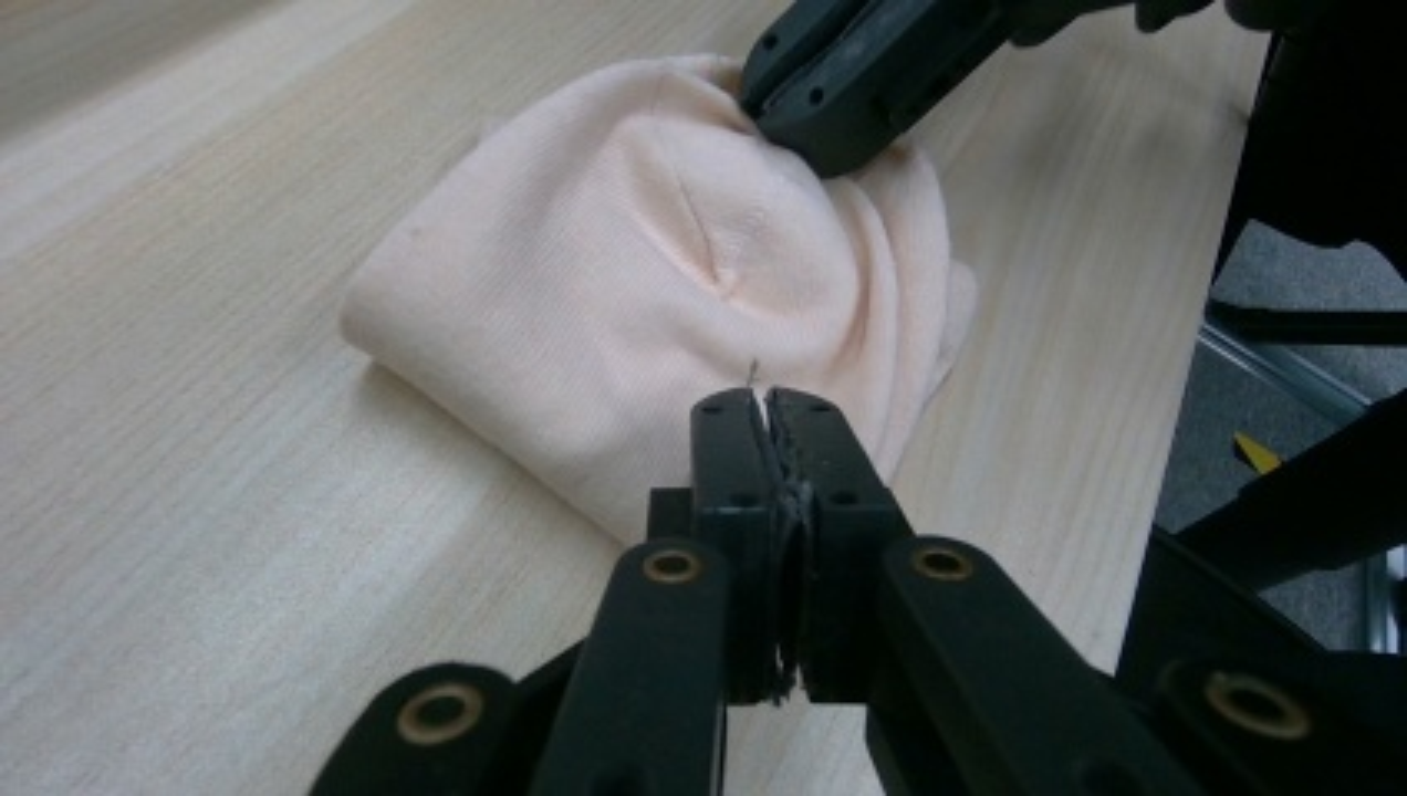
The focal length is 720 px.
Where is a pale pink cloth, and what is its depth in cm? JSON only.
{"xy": [632, 257], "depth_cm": 11.7}
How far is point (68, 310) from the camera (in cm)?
11.0
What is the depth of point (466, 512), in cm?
11.3
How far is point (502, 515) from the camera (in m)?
0.115
